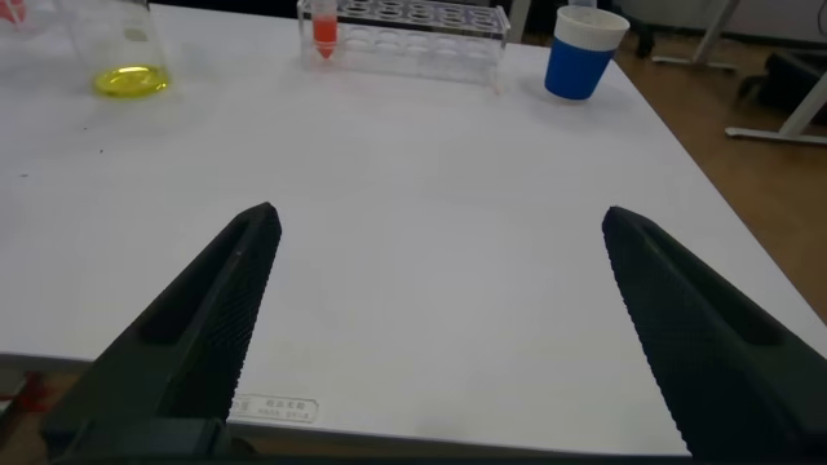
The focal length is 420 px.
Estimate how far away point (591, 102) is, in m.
0.51
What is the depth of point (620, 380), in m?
0.25
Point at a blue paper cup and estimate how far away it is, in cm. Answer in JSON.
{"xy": [589, 30], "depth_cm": 43.3}
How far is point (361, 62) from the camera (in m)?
0.52
